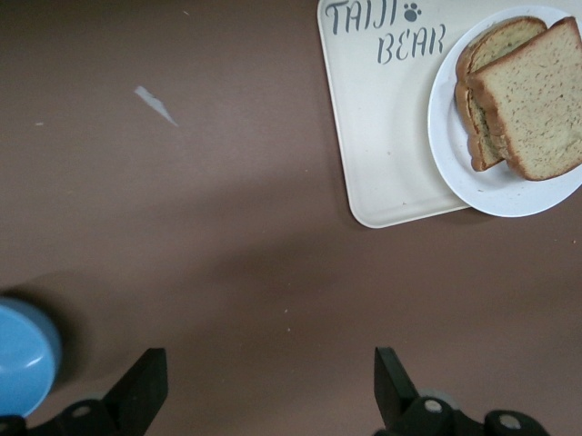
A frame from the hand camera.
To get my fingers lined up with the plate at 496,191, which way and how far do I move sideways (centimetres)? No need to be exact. 25 centimetres to the right
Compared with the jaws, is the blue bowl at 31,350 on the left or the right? Left
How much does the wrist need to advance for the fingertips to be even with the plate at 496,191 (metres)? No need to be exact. About 0.25 metres
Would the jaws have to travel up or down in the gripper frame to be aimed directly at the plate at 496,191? Up
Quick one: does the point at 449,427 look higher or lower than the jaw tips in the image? Lower
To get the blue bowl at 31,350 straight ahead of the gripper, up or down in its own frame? Down
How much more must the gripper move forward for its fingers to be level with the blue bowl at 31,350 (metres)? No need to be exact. About 0.20 metres
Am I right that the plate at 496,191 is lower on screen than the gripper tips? No
